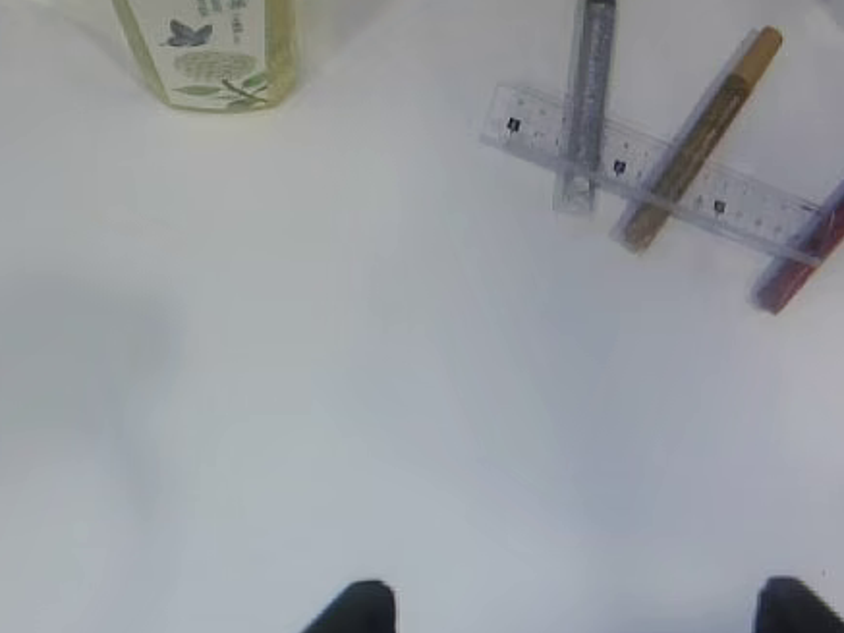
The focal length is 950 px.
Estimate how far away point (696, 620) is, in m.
0.426
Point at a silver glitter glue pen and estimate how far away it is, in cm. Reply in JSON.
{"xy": [590, 78], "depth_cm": 42.7}
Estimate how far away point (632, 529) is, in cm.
42.2
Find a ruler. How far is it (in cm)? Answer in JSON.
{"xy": [727, 203], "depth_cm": 44.3}
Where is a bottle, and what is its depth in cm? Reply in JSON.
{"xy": [207, 26], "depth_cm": 32.0}
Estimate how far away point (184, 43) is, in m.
0.329
